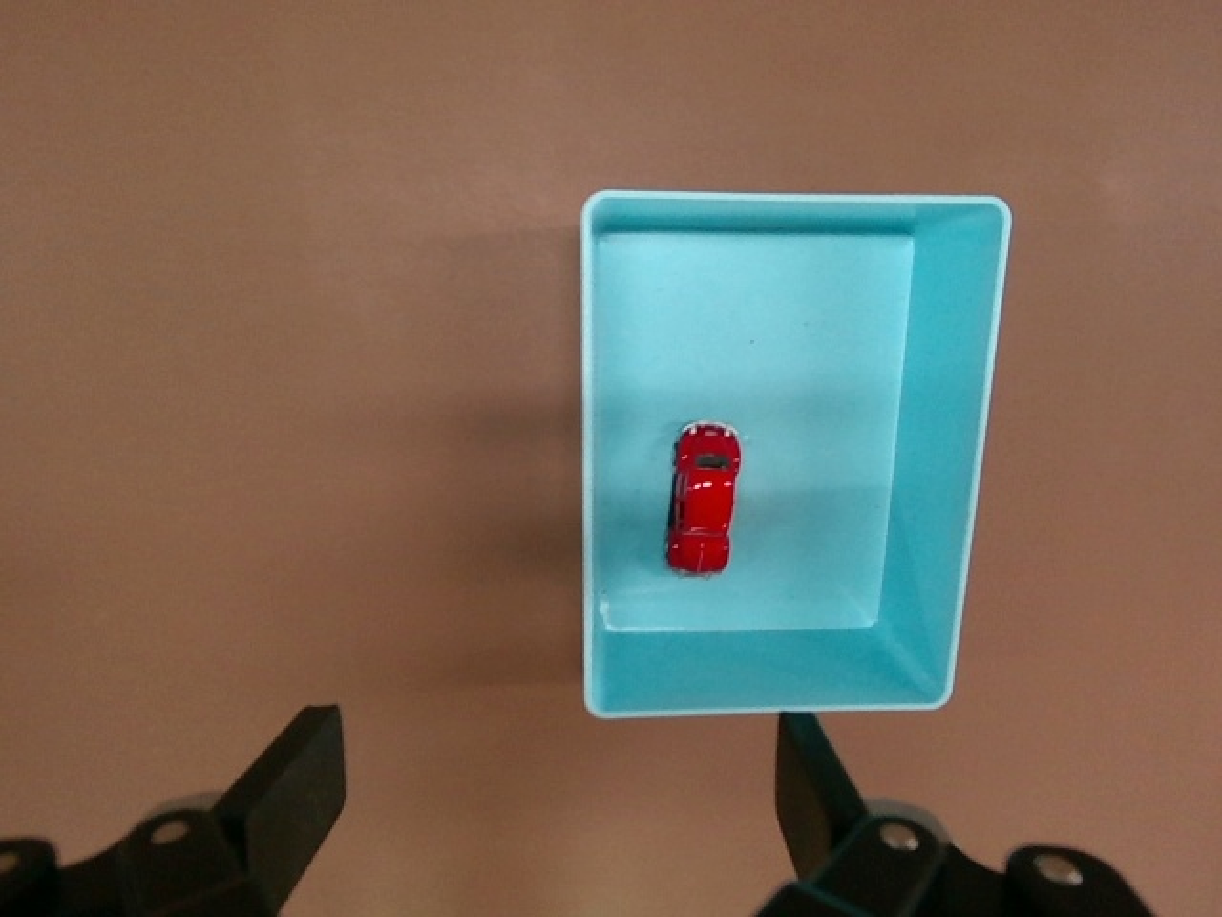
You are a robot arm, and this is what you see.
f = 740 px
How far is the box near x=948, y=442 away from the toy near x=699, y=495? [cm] 16.2 centimeters
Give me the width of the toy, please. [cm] 4.2 centimeters
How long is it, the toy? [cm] 10.5 centimeters
